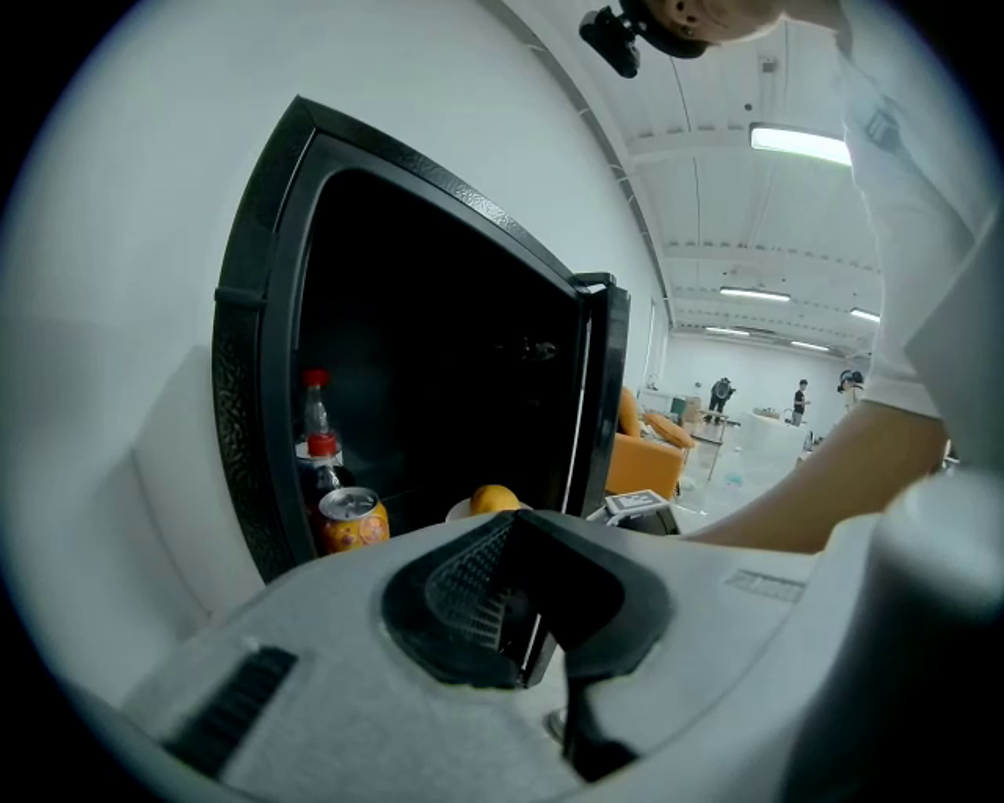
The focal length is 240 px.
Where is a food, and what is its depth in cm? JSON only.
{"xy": [490, 497], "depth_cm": 31.5}
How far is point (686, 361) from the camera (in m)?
4.30
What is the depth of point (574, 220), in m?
1.06
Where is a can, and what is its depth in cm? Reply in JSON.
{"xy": [353, 515], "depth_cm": 16.5}
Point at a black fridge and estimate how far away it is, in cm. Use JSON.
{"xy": [472, 358], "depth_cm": 39.3}
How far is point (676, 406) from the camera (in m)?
3.22
